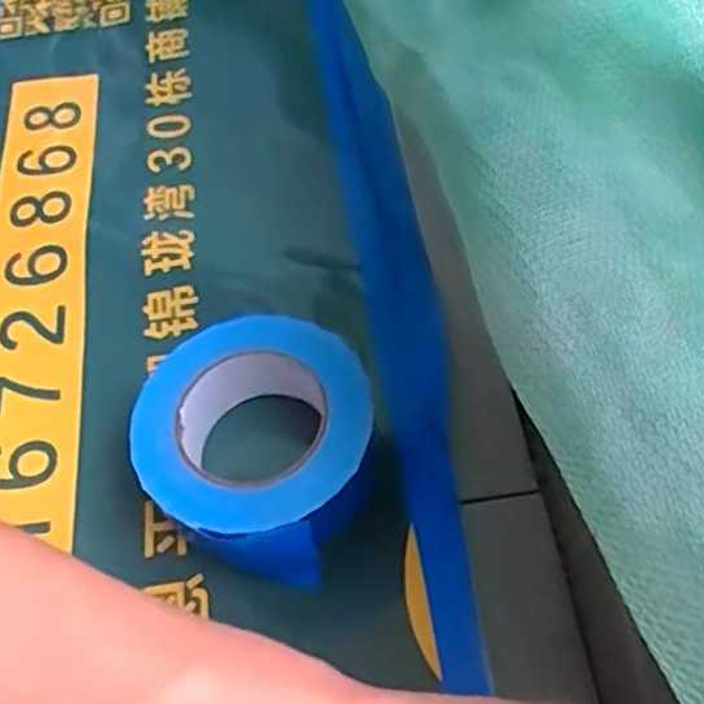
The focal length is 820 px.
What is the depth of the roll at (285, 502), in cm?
44.9
